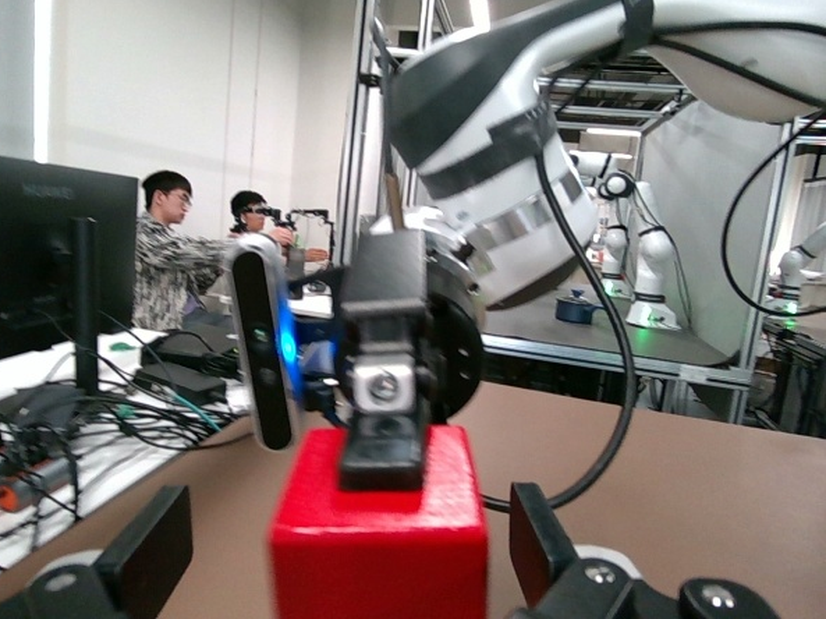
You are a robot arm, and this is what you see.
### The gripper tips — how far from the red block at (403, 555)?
0.023m

